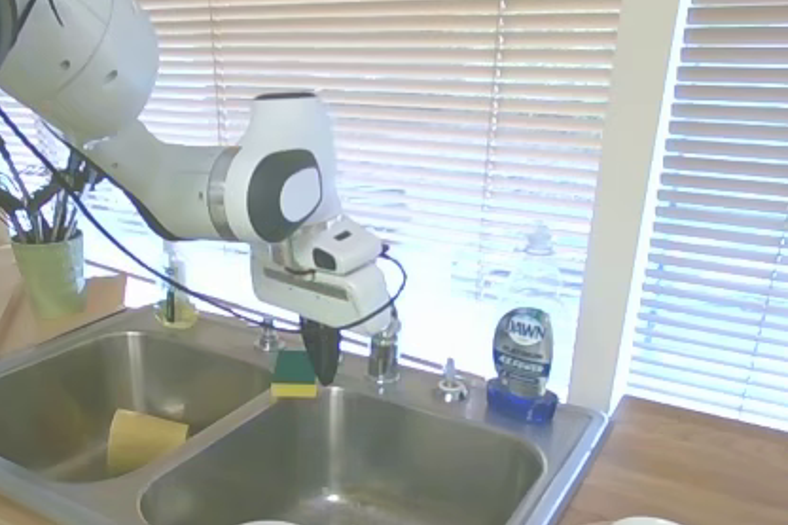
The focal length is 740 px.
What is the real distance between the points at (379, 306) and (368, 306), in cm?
1.7
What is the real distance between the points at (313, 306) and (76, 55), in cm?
42.2
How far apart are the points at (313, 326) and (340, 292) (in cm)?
8.3
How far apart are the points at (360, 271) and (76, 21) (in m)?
0.394
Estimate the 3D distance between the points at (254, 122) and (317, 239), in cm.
13.5
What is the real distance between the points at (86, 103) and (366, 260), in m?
0.352
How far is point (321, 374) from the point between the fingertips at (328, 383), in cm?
2.3
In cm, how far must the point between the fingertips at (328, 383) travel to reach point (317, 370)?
2.7
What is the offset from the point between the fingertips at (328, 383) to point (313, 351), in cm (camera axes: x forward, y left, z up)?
-2.7, 1.9, 3.9
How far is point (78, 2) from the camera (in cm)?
46.0
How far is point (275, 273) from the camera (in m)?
0.876
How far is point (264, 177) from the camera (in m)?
0.673
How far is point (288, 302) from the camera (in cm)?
87.7
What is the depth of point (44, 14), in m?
0.448
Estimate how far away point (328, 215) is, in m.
0.781
